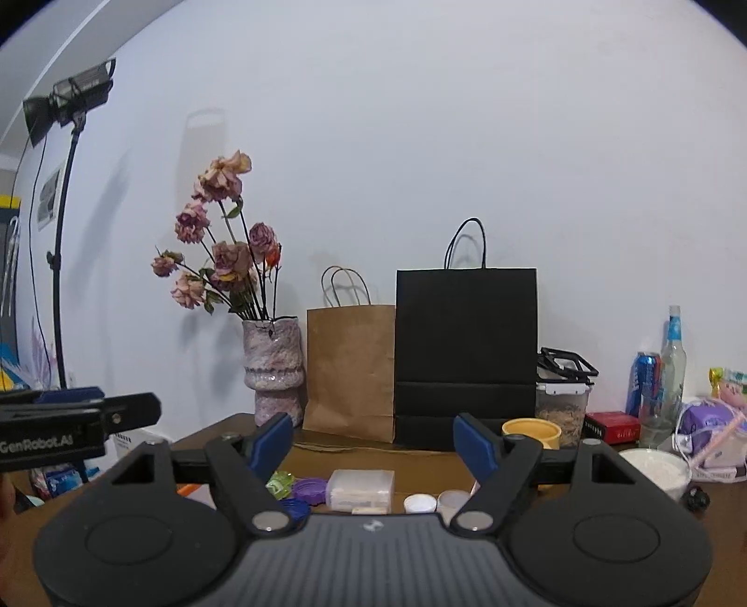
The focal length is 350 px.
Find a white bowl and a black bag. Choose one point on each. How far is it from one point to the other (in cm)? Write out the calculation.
White bowl: at (654, 464), depth ≈ 32.4 cm
Black bag: at (465, 327), depth ≈ 58.3 cm
Offset in the image plane ≈ 28.3 cm
Depth offset = 58.3 − 32.4 = 25.9 cm
Total distance = √(offset in the image plane² + depth offset²) = √(28.3² + 25.9²) = 38.4 cm
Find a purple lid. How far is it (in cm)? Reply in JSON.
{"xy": [309, 490], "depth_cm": 43.1}
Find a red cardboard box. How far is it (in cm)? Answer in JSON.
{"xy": [616, 427], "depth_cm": 52.0}
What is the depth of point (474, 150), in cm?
63.9
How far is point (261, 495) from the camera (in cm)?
6.4
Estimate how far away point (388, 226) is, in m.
0.71
